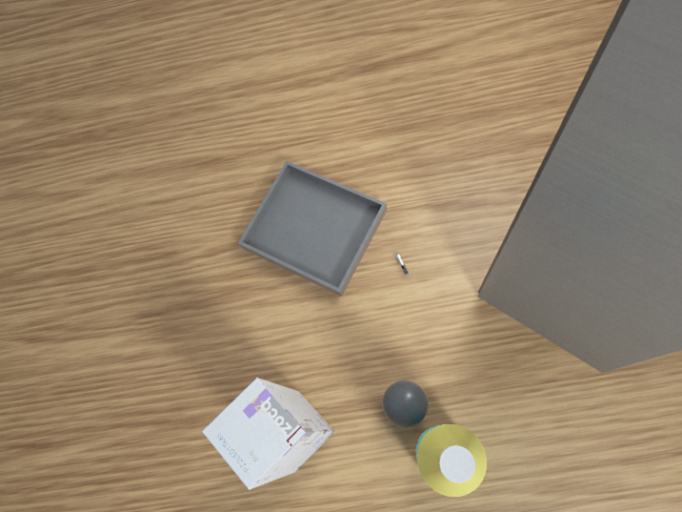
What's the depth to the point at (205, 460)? Judging by eye, the point at (205, 460) is 27.1 inches from the camera.
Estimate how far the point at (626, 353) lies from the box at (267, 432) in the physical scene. The real-world distance between the box at (267, 432) and the point at (626, 353) is approximately 14.9 inches.
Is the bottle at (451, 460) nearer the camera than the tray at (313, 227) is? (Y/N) Y
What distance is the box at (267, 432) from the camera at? In this image, the depth of the box at (267, 432) is roughly 19.4 inches.
